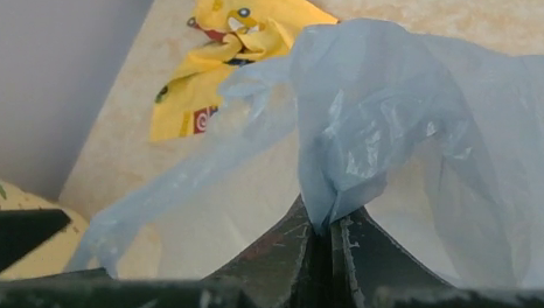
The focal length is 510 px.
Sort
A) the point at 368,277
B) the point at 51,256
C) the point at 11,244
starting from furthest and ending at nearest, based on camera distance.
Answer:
the point at 51,256 → the point at 11,244 → the point at 368,277

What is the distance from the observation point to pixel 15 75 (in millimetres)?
813

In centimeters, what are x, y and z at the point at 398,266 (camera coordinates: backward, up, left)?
(-8.2, -1.8, -2.1)

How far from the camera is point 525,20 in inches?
22.47

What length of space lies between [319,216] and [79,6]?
874 millimetres

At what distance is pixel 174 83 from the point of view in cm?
80.7

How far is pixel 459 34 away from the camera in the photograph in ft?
1.993

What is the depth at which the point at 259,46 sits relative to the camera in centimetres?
69.8

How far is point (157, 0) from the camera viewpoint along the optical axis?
0.922m

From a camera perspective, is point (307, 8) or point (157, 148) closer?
point (307, 8)

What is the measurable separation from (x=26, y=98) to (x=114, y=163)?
176 millimetres

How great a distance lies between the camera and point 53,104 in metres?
0.872

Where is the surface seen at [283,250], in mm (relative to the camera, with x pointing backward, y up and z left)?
(-91, -17, -2)

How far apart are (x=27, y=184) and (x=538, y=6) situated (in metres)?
0.799

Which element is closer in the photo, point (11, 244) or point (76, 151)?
point (11, 244)

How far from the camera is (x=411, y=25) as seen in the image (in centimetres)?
64.7

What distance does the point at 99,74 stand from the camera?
3.050 ft

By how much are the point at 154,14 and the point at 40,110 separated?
0.798ft

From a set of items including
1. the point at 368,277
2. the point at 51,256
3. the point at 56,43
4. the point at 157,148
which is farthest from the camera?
the point at 56,43

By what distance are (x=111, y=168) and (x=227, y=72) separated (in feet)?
0.753

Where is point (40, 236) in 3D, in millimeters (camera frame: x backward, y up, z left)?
(-350, -52, 147)

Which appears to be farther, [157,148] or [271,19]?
[157,148]

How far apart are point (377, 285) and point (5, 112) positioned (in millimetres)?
848
